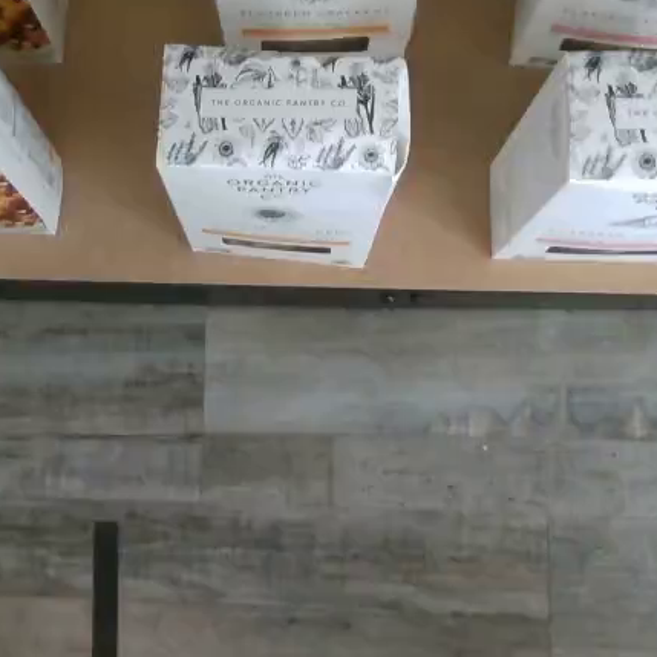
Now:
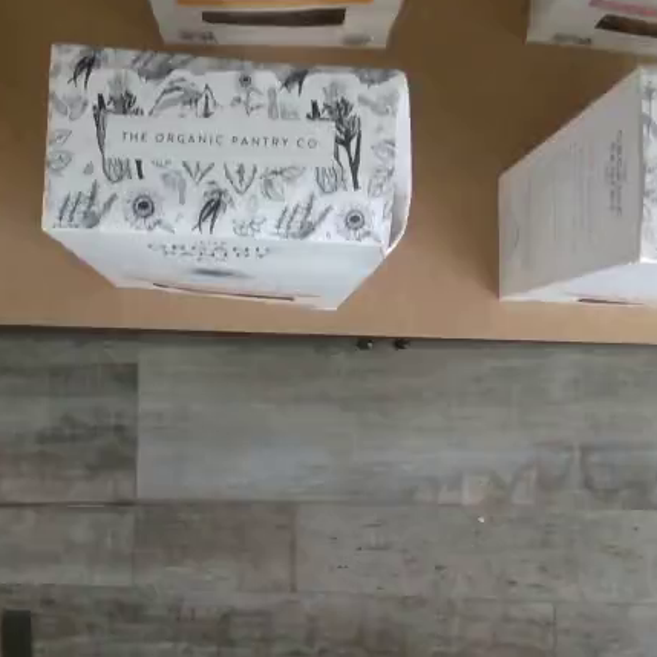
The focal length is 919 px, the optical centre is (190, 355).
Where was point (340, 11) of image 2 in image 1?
[365, 39]
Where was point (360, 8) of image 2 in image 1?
[379, 36]
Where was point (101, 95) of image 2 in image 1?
[198, 76]
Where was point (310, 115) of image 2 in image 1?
[340, 85]
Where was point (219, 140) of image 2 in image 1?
[278, 102]
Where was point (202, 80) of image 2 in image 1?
[267, 63]
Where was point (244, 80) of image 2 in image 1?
[295, 63]
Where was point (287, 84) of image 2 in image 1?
[324, 65]
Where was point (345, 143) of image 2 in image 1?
[364, 102]
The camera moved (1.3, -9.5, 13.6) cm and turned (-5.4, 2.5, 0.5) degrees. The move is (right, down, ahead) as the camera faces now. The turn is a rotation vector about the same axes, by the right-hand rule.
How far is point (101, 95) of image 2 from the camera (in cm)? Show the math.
Same point in image 1: (198, 76)
Lens distortion: small
Corrected for the turn = (198, 76) rotated by (5.4, -2.5, -0.5) degrees = (155, -22)
Disparity in y = -22 − 95 = -117 px
Pixels from centre = -22 − 355 = -377 px
Depth = (focal length × move down − pixels from centre × move ahead) ÷ disparity = (919 × (-9.5) − (-377) × 13.6) ÷ (-117) = (-8730.5 − (-5127.2)) ÷ (-117) = -3603.3 ÷ (-117) = 30.8 cm
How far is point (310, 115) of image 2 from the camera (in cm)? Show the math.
Same point in image 1: (340, 85)
Lens distortion: small
Corrected for the turn = (340, 85) rotated by (5.4, -2.5, -0.5) degrees = (301, -11)
Disparity in y = -11 − 115 = -126 px
Pixels from centre = -11 − 355 = -366 px
Depth = (focal length × move down − pixels from centre × move ahead) ÷ disparity = (919 × (-9.5) − (-366) × 13.6) ÷ (-126) = (-8730.5 − (-4977.6)) ÷ (-126) = -3752.9 ÷ (-126) = 29.8 cm
